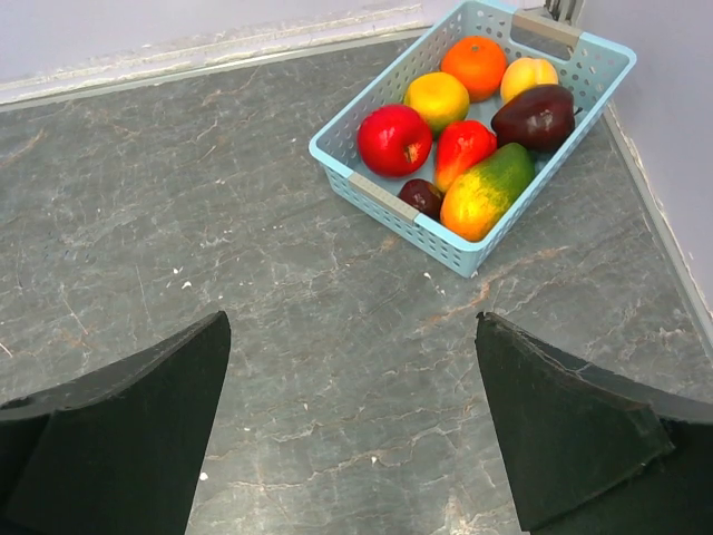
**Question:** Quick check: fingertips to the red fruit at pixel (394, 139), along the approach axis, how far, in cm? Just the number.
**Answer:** 30.6

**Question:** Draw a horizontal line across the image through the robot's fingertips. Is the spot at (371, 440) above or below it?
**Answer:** below

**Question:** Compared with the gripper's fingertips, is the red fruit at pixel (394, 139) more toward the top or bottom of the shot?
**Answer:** top

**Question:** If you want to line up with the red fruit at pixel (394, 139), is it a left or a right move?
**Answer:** right

